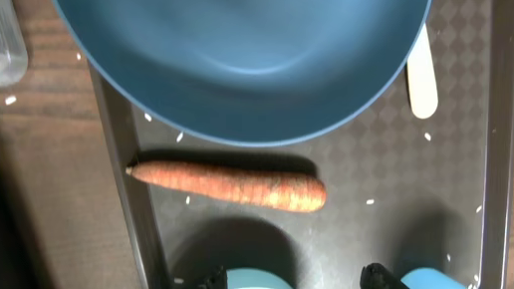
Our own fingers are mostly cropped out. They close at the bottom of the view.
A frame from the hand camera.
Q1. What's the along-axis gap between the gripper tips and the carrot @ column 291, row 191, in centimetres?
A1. 11.5 cm

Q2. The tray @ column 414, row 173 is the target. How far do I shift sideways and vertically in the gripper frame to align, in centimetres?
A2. Right by 10.0 cm; down by 4.9 cm

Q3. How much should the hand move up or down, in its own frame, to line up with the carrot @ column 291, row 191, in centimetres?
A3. Down by 3.8 cm

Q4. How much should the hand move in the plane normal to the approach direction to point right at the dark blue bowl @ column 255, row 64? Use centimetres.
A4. Left by 2.4 cm; up by 3.8 cm

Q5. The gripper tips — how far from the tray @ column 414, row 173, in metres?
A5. 0.198 m

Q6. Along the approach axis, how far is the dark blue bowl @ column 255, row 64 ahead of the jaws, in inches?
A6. 6.0 in

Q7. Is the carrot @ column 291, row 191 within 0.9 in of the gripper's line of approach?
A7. No

